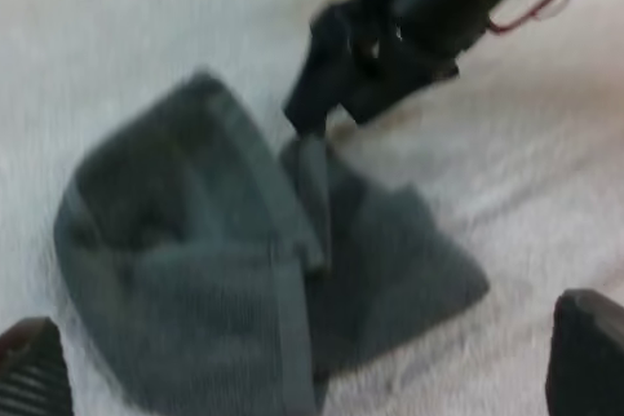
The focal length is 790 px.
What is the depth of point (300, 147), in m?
0.491
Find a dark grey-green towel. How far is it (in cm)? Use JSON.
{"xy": [233, 277], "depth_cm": 42.0}
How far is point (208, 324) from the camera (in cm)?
41.2
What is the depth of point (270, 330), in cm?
41.1
